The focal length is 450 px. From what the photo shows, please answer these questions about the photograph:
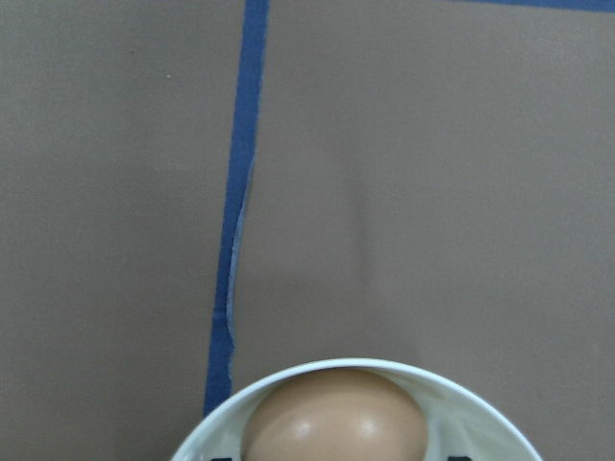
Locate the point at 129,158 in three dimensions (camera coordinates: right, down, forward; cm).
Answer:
(-7.2, -3.0, 18.0)

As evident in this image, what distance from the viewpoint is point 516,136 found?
176 mm

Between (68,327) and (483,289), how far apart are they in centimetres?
16.3

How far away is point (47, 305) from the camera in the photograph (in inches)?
6.97

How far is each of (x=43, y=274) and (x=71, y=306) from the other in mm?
17

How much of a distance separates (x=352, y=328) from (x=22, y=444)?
137 millimetres

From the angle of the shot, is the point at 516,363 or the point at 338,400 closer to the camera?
the point at 338,400

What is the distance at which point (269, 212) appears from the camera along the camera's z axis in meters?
0.177

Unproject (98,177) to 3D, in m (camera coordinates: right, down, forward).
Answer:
(-0.084, -0.023, 0.180)

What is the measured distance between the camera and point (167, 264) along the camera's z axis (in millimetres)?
177

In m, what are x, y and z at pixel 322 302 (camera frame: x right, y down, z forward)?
(0.006, 0.027, 0.174)

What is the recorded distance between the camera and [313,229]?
17.6 cm

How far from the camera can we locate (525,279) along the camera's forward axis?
173 millimetres

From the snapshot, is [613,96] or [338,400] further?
[613,96]

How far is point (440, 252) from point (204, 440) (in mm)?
111

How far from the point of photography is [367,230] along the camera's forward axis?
17.6 centimetres

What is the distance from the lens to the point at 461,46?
0.179 m

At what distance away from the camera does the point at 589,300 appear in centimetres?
17.2

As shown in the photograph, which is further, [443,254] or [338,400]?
[443,254]

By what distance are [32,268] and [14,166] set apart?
0.138 ft

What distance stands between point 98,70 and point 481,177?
16.0 centimetres
